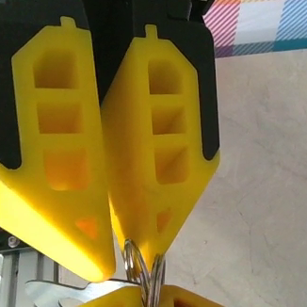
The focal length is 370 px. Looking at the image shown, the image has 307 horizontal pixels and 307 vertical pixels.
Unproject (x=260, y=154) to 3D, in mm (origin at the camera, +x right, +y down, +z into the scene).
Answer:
(154, 1, 540)

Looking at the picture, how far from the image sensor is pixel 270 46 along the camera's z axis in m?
0.784

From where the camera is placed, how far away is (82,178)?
0.293 feet

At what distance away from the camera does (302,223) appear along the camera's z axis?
0.459 metres

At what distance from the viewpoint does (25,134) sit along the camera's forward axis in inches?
3.21

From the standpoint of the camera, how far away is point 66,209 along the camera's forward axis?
0.275 ft

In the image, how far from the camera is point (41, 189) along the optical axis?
82mm

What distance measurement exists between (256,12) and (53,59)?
2.343 ft

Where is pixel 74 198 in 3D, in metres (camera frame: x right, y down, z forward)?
(-0.018, 0.010, 0.085)

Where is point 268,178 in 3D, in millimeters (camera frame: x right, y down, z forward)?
(157, 34, 509)

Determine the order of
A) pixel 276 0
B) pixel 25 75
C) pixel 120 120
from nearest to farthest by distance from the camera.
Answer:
pixel 25 75, pixel 120 120, pixel 276 0

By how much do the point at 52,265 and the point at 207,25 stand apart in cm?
52.9

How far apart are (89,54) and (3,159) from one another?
1.32 inches

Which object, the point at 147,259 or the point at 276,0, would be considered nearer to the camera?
the point at 147,259

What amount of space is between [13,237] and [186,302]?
1.296 feet

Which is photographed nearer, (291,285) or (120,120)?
(120,120)

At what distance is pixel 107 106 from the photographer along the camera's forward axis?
11.7cm

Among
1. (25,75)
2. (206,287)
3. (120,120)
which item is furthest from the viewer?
(206,287)

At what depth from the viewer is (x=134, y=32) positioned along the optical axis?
10.0 centimetres

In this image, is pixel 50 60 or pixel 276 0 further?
pixel 276 0

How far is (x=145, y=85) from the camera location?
98mm

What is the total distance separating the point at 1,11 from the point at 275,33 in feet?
2.504
